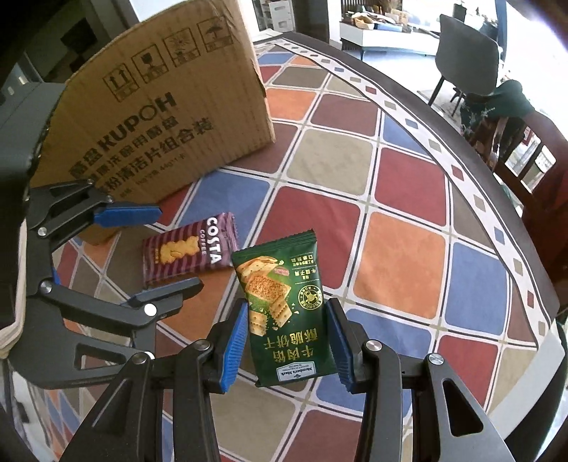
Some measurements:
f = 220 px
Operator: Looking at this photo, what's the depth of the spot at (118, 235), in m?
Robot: It's 0.184m away.
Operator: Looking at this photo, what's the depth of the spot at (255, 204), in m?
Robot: It's 0.172m away.
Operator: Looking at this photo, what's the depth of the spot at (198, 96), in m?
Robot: It's 0.113m away.
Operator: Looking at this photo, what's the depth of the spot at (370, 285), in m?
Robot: It's 0.139m away.
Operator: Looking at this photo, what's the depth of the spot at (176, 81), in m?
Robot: It's 0.095m away.
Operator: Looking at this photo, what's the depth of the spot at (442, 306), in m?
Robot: It's 0.125m away.
